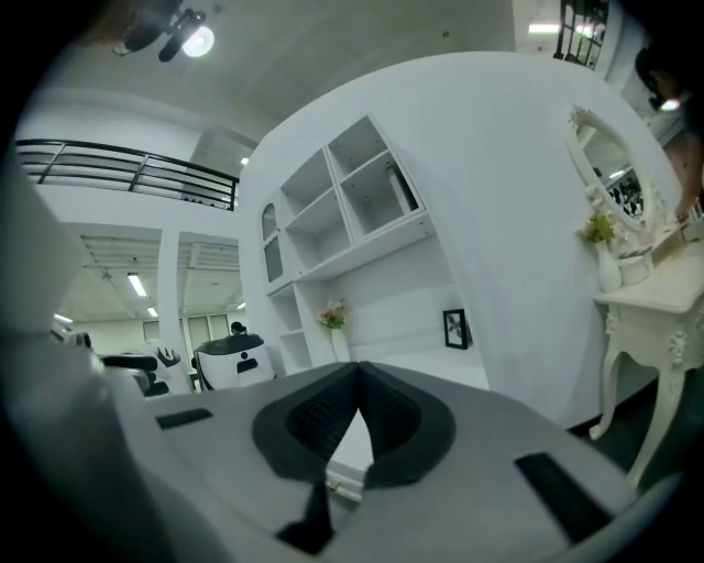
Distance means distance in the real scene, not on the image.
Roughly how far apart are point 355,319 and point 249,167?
2.775 m

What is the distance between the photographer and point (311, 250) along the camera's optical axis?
103.2cm

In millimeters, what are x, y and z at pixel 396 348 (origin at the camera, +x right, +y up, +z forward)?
(199, -333, 784)

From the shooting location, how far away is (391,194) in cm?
81.0

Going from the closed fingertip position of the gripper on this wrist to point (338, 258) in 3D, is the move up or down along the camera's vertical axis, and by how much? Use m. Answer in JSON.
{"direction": "up", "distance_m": 0.149}

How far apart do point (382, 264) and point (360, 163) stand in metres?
0.667

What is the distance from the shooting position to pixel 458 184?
0.624m

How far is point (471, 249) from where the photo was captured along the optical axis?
608 mm

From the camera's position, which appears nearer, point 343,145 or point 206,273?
point 343,145

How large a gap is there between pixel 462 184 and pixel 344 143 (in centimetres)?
63.6

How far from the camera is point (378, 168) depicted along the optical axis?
643 millimetres

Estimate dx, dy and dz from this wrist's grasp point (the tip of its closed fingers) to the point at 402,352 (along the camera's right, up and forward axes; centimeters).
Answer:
(23.1, -29.7, 66.1)

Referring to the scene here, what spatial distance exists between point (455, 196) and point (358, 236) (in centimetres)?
48.4

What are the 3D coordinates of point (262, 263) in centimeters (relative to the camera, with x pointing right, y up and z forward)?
(-61.8, 11.8, 100.5)

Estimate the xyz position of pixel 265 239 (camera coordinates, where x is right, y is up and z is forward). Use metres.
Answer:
(-0.603, 0.280, 1.009)

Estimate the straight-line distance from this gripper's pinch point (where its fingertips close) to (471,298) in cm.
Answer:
69.4

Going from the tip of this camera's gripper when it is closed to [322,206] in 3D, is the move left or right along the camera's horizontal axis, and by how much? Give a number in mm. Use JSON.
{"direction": "left", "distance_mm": 168}

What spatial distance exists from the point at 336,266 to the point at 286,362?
0.668 meters

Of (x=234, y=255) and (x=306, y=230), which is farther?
(x=234, y=255)

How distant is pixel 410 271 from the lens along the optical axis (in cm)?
76.1

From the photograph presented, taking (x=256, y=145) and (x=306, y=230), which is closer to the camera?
(x=306, y=230)

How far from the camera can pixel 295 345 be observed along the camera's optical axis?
0.996m

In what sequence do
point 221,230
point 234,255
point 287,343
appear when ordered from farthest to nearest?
point 234,255, point 221,230, point 287,343

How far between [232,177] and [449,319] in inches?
144.08

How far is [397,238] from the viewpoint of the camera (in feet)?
2.099

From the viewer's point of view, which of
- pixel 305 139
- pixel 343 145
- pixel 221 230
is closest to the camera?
pixel 343 145

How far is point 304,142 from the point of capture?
1.236 m
